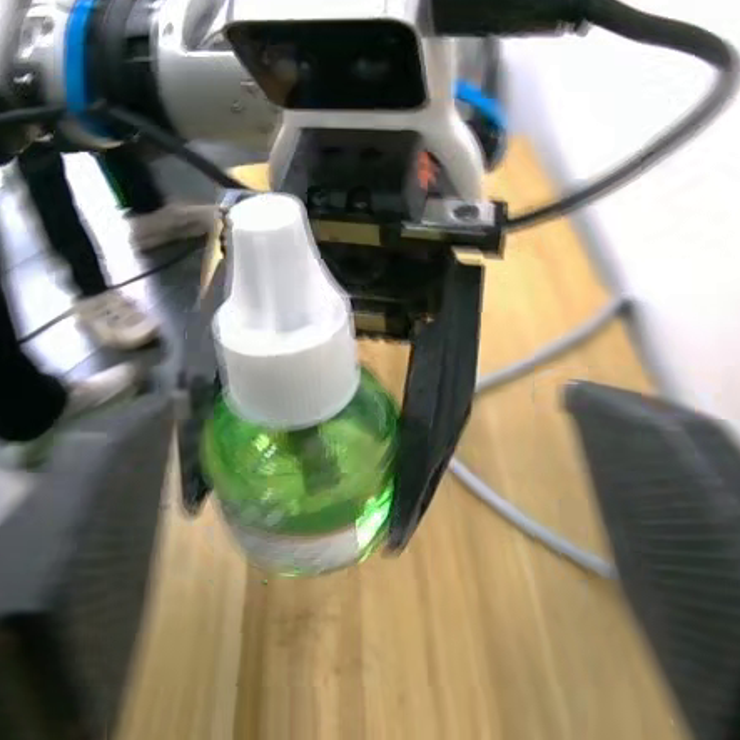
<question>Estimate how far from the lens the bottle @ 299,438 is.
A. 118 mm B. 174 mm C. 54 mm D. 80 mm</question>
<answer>A</answer>
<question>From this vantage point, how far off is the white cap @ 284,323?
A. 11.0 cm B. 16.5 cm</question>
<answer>A</answer>
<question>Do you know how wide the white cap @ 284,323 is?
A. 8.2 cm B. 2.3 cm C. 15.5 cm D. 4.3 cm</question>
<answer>B</answer>
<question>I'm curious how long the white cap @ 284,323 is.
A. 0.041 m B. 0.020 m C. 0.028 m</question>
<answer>A</answer>
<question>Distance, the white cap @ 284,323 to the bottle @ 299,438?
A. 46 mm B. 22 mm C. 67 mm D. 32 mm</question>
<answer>B</answer>
